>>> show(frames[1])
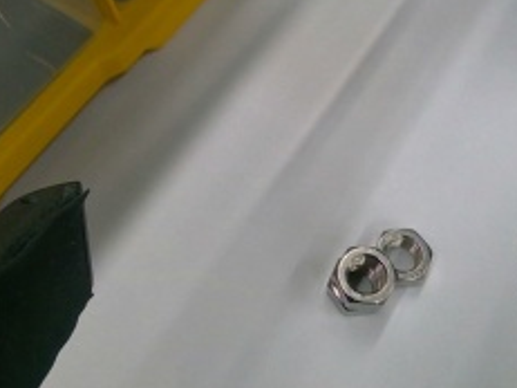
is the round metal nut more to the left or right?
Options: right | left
right

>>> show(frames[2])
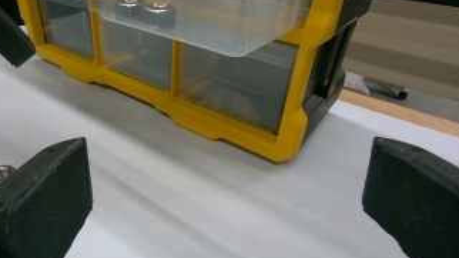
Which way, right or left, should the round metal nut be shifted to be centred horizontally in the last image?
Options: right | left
right

